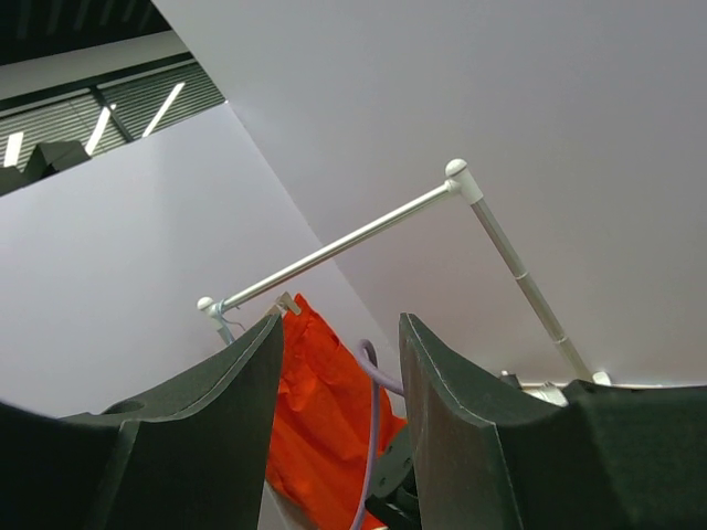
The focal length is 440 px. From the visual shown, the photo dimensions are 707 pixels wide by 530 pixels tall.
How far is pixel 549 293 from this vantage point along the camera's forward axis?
849 millimetres

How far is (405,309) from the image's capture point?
1.135 m

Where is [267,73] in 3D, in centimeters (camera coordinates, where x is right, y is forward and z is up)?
(-19.8, 96.3, 43.3)

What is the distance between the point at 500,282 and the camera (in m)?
0.906

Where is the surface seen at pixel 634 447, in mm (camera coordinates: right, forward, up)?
(20, 31, -13)

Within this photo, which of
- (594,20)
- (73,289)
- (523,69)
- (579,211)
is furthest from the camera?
(73,289)

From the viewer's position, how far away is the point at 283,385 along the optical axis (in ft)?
2.677

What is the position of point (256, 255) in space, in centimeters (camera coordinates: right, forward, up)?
(-23.7, 103.2, 2.8)

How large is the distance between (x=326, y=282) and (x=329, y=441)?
0.440m

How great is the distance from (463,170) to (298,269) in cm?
30.6

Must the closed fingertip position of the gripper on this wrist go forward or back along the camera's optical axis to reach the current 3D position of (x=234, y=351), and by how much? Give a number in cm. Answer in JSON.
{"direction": "back", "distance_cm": 4.0}

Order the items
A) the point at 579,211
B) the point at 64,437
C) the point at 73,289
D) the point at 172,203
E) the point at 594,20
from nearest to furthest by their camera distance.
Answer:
the point at 64,437, the point at 594,20, the point at 579,211, the point at 73,289, the point at 172,203

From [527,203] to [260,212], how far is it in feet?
2.022

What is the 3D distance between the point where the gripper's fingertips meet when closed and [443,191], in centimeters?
48.6

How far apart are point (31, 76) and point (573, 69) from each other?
9.563 ft

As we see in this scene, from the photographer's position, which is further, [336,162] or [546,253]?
[336,162]

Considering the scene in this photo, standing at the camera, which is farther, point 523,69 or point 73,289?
point 73,289

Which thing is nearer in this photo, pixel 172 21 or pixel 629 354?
pixel 629 354

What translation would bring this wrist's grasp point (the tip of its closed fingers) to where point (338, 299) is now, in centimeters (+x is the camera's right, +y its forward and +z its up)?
(-4.2, 102.0, -6.7)

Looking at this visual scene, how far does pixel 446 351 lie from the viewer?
0.349 ft

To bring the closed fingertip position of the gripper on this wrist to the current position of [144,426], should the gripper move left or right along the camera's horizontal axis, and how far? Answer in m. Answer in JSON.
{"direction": "left", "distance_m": 0.022}

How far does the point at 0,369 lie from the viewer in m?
0.694

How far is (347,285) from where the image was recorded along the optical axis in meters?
1.202

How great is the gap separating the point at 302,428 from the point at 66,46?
2.903 metres

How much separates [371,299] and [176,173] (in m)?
0.585

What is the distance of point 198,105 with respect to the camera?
299.3 centimetres

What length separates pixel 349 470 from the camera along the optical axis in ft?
2.767
